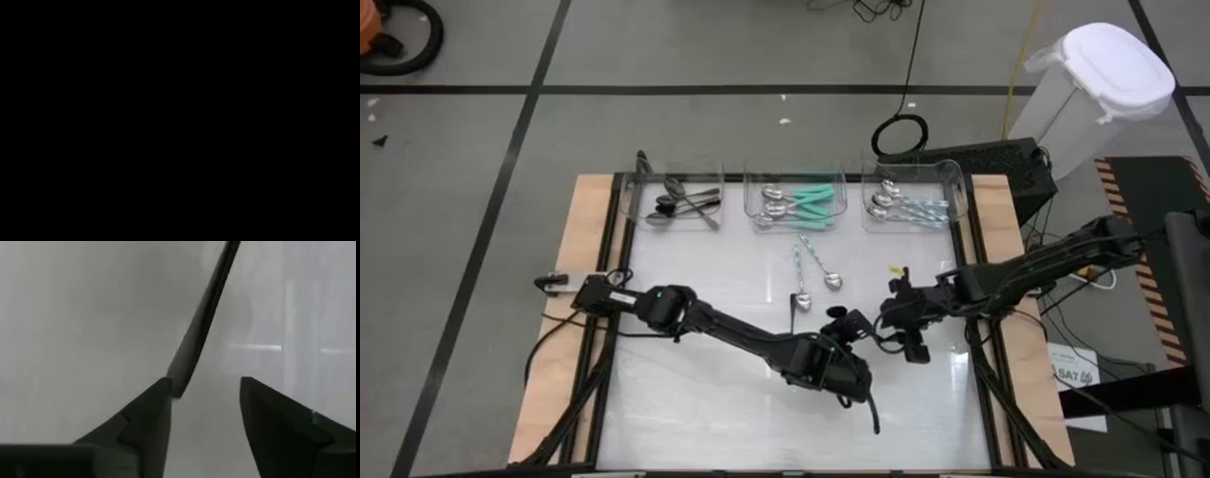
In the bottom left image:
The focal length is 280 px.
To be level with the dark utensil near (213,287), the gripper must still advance 0.091 m.
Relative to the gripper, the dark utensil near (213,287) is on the right.
